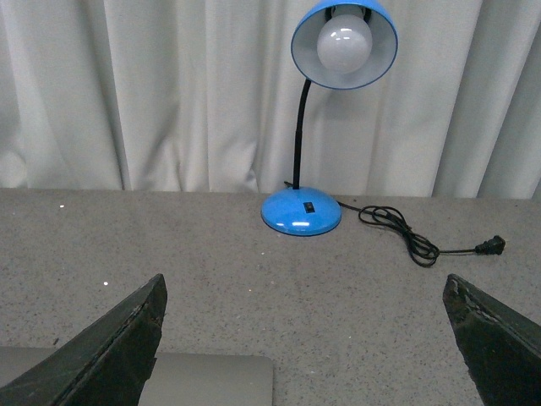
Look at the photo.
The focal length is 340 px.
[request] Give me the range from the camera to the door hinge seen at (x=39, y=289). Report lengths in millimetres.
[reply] I don't see the door hinge anywhere in the frame.
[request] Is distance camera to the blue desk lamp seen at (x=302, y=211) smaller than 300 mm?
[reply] No.
